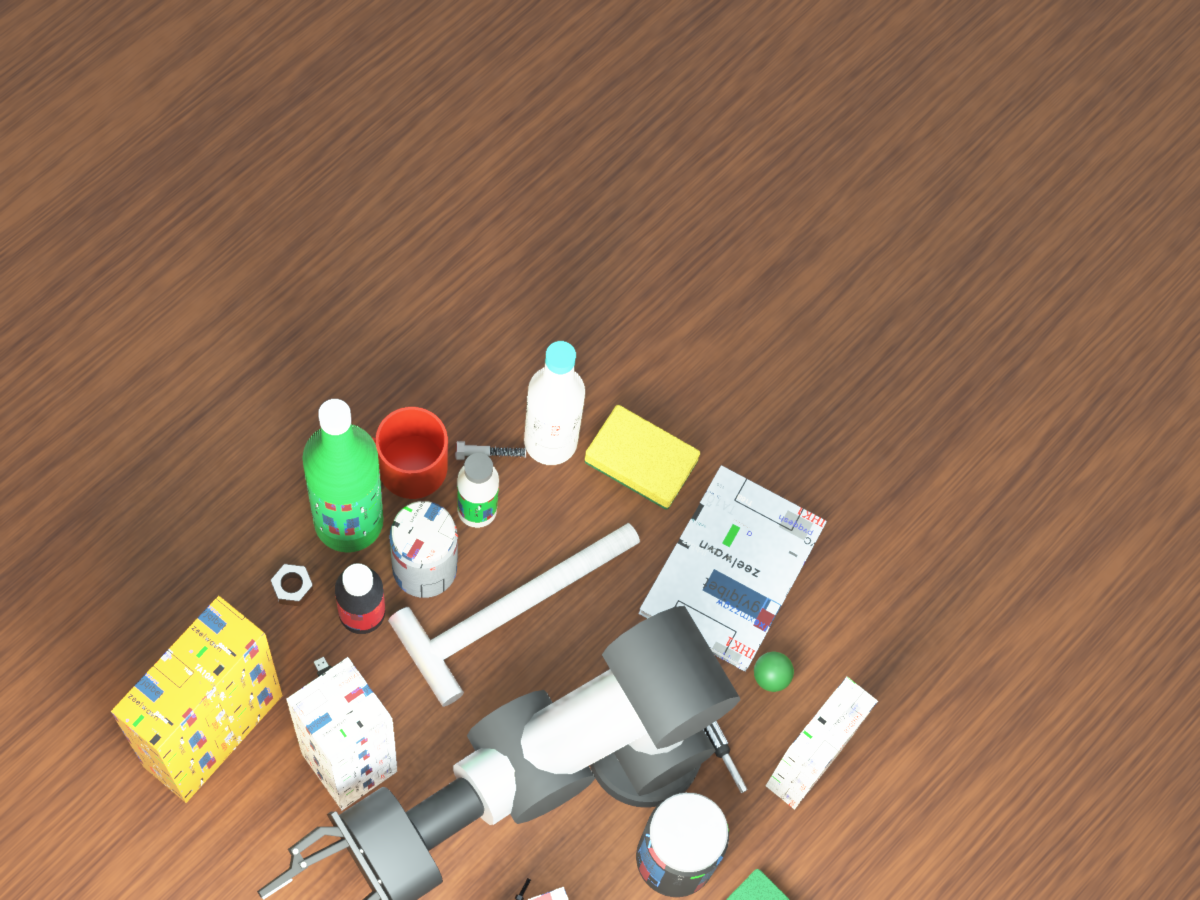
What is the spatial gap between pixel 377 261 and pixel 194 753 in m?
0.637

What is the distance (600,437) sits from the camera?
2.328m

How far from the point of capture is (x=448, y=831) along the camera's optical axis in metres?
2.045

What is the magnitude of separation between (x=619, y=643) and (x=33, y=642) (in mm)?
686

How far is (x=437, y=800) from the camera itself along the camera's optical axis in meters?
2.049

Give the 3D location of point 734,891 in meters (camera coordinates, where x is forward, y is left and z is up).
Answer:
(2.156, -0.138, -0.452)

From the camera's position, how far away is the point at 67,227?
2412mm

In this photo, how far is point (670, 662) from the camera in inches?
75.40

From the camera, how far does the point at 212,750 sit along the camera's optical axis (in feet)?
6.987

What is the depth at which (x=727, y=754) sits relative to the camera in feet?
7.289

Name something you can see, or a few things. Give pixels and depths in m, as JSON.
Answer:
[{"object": "box", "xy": [821, 742], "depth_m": 2.070}, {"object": "sponge", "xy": [642, 457], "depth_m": 2.322}]

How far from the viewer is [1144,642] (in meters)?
2.312

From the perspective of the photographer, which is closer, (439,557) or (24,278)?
(439,557)

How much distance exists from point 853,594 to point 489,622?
0.402 metres

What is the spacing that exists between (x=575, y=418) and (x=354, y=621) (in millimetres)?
317

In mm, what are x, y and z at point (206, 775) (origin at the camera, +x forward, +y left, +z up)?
(2174, 406, -336)

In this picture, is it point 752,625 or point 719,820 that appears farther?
point 752,625

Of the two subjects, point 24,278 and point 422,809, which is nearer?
point 422,809
